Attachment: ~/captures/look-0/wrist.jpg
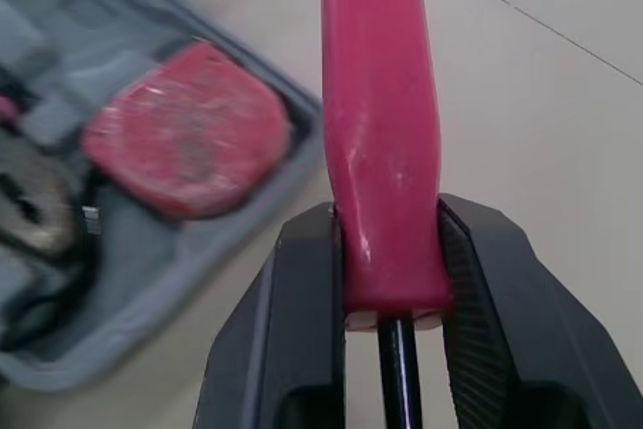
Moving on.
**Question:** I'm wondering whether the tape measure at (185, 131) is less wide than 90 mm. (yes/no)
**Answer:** yes

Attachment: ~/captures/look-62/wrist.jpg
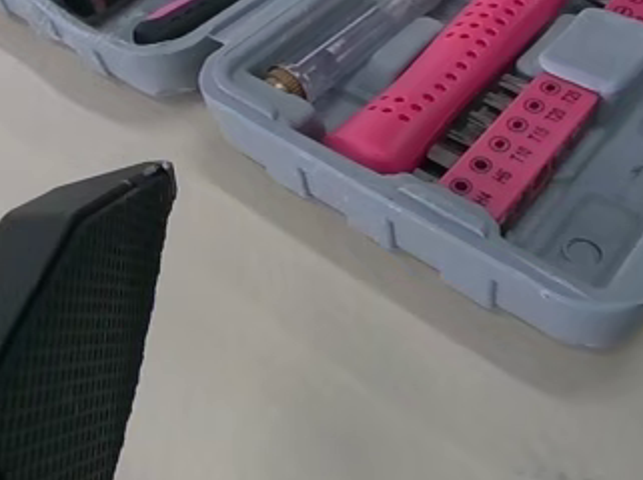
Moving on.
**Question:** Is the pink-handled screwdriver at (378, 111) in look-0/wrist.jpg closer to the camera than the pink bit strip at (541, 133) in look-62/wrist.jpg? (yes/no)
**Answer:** yes

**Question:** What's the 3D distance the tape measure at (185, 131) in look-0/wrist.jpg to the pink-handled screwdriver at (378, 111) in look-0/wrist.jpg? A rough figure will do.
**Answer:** 93 mm

